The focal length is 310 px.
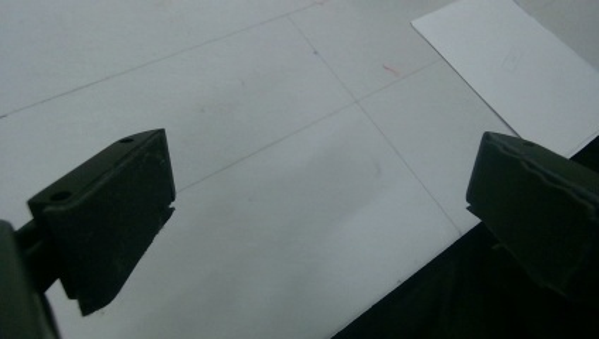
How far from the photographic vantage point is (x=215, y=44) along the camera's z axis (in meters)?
0.215

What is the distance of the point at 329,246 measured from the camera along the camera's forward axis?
6.60 inches

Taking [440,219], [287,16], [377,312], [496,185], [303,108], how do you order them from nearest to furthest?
[496,185], [377,312], [440,219], [303,108], [287,16]

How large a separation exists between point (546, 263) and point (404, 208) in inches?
4.49

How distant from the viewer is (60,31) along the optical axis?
0.676 feet

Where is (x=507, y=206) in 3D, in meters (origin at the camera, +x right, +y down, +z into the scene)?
(0.053, 0.010, 0.077)

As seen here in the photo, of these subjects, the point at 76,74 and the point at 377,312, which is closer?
the point at 377,312

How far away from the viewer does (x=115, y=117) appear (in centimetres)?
18.4

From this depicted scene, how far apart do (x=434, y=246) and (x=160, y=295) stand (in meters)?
0.149

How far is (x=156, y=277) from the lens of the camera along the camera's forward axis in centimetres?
15.2

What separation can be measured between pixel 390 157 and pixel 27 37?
0.251 meters

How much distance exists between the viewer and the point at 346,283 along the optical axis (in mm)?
161

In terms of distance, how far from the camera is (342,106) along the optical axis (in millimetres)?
205

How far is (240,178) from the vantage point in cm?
17.7

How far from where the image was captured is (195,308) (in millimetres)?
148

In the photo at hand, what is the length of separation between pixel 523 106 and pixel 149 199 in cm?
25.6

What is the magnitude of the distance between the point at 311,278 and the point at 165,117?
12.9 cm

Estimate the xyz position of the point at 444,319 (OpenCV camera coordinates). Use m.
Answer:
(0.076, 0.078, 0.157)

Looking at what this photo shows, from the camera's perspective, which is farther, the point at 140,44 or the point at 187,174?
the point at 140,44

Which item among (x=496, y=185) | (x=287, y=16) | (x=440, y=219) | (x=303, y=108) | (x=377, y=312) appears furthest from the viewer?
(x=287, y=16)

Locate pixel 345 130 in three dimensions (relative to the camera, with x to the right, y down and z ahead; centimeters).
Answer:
(3.1, -2.5, 19.8)

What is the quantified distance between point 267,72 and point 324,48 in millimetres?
48
